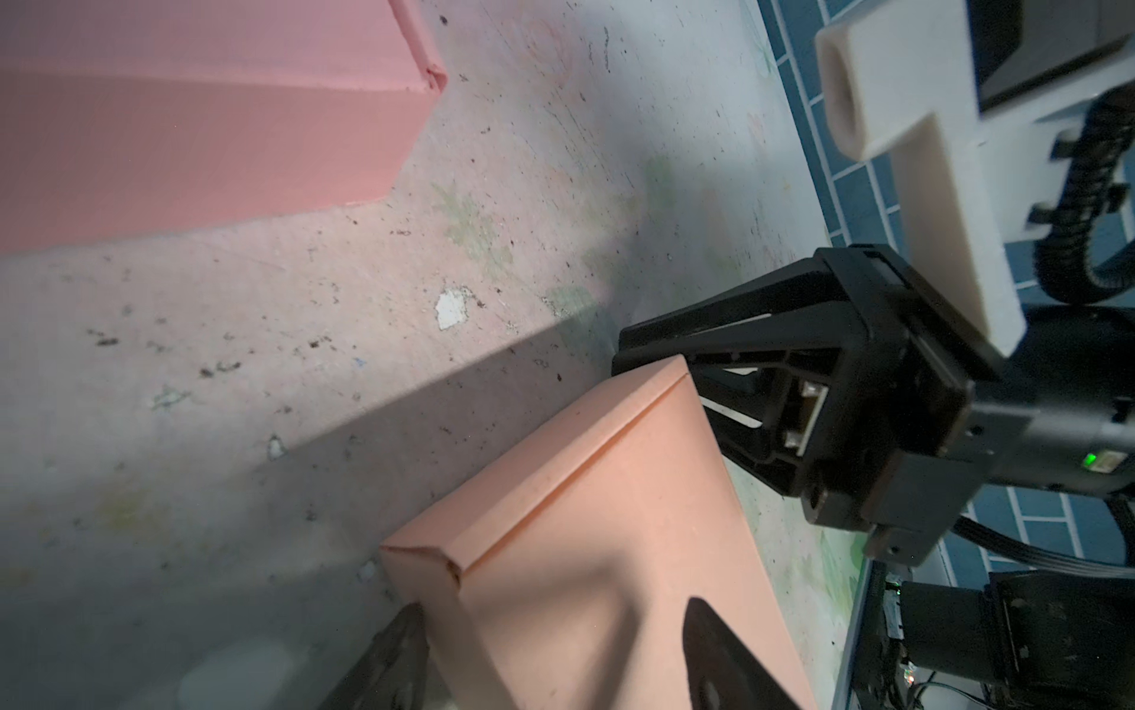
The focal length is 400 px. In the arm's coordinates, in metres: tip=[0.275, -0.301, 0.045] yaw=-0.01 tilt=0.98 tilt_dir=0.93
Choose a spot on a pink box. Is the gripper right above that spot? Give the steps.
Pink box: pixel (183, 114)
Going straight down, the gripper lands at: (548, 619)
Error right in the picture ~ -0.079 m
Error up in the picture ~ 0.082 m
Picture right, in the arm's axes = (cos(yaw), sin(yaw)) = (cos(-0.01), sin(-0.01)) = (1.000, -0.010)
Picture up, in the arm's axes = (-sin(yaw), cos(yaw)) = (0.010, 1.000)
Move = error right * picture right + error up * picture up = -0.079 * (1.000, -0.010) + 0.082 * (0.010, 1.000) = (-0.078, 0.083) m
Target = tip + move = (0.275, -0.301) + (-0.078, 0.083) = (0.197, -0.218) m
Distance to move = sqrt((-0.078)**2 + 0.083**2) = 0.114 m
Lined up (within 0.02 m)? 0.114 >= 0.02, so no
